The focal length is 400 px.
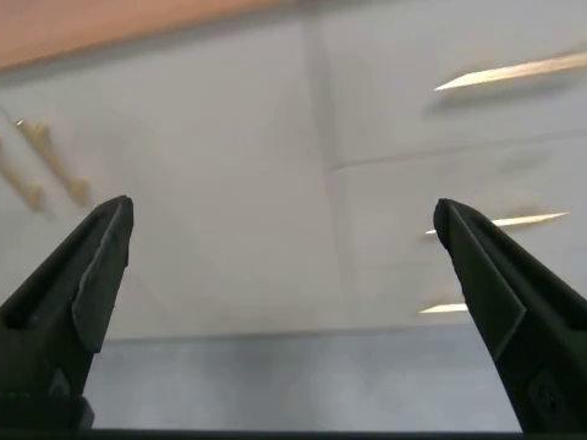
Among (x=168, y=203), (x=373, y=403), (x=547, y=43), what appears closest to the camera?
(x=547, y=43)

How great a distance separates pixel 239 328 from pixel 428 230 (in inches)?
17.83

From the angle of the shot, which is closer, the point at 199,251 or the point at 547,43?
the point at 547,43

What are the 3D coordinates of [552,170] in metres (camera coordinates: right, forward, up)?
(0.330, 0.538, 0.064)

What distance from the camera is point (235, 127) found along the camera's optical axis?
489mm

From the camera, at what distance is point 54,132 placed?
49.1 centimetres

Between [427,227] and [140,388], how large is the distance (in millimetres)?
759

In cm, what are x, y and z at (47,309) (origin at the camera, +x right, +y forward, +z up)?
(-5.0, 7.7, -1.8)

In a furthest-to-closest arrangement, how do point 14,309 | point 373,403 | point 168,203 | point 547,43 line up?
point 373,403 → point 168,203 → point 547,43 → point 14,309

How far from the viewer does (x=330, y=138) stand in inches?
19.80

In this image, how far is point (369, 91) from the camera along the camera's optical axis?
0.455m

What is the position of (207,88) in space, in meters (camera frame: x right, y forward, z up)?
(-0.099, 0.450, 0.151)

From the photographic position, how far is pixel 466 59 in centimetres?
43.0

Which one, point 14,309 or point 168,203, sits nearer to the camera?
point 14,309

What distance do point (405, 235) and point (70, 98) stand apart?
19.72 inches

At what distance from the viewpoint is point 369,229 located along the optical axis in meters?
0.620

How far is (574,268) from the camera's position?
26.89 inches

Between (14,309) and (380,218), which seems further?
(380,218)

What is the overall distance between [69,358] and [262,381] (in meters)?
0.880

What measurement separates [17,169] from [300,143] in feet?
1.330

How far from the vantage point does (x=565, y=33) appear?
41.3 cm

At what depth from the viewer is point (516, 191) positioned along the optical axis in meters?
0.564

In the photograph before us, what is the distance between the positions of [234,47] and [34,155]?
32.6 cm
